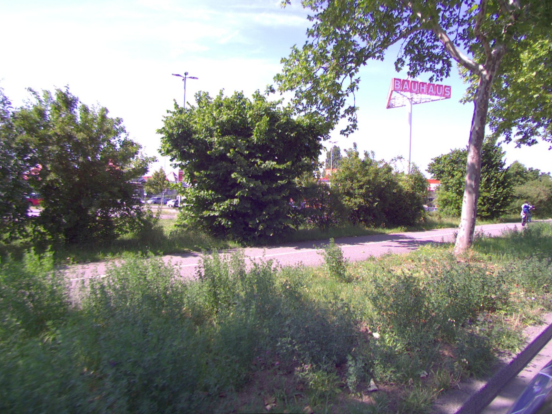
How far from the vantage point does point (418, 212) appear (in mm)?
18974

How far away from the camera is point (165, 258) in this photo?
835cm

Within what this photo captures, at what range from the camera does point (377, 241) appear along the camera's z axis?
483 inches

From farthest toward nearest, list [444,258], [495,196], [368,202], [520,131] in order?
[495,196] > [520,131] > [368,202] > [444,258]

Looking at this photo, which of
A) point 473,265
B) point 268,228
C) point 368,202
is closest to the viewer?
point 473,265

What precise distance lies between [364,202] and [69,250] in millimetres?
12538

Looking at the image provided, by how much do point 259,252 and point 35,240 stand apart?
18.4 feet

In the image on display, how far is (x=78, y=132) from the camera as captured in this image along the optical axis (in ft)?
28.7

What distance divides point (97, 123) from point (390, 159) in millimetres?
16713

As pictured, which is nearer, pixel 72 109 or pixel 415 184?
pixel 72 109

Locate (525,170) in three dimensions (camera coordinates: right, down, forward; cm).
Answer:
(4586, -653, 6305)

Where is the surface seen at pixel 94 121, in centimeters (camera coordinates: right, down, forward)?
(-481, -219, 902)

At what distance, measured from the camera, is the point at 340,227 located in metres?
15.2

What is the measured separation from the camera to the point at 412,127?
56.7 metres

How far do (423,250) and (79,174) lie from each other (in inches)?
368

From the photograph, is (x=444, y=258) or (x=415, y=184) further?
(x=415, y=184)

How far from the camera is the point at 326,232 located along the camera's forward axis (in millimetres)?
14432

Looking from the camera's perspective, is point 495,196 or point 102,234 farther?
point 495,196

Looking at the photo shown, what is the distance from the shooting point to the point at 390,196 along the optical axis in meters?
17.0

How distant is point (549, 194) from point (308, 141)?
42.1m

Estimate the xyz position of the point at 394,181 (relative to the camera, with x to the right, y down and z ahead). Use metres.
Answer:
(6.02, -1.26, 17.38)

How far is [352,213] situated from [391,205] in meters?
2.08

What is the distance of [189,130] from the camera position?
1041cm
